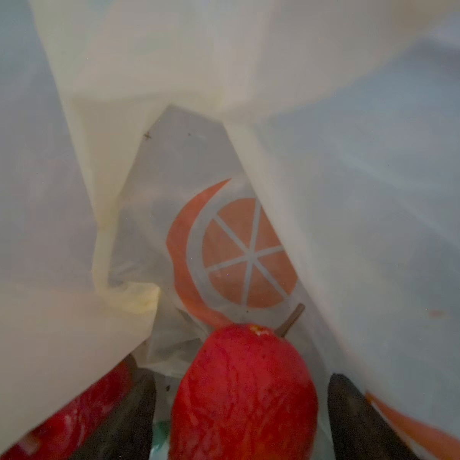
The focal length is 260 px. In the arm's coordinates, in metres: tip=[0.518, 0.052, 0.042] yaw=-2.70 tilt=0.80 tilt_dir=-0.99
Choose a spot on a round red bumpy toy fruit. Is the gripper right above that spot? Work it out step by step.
Round red bumpy toy fruit: at (245, 406)
Spot straight below the gripper: (242, 382)
Error right in the image ≈ 0.004 m
Error up in the image ≈ -0.004 m
Image right, in the arm's axes = (cos(yaw), sin(yaw)) = (cos(-2.70), sin(-2.70)) = (-0.904, -0.427)
Image up, in the arm's axes = (-sin(yaw), cos(yaw)) = (0.427, -0.904)
Move = error right × image right + error up × image up = 0.004 × (-0.904, -0.427) + (-0.004) × (0.427, -0.904) = (-0.005, 0.002) m
Target = tip + move = (0.518, 0.052) + (-0.005, 0.002) = (0.513, 0.054) m
Length of the move = √((-0.005)² + 0.002²) = 0.005 m
Lined up (within 0.02 m)? 0.005 < 0.02, so yes
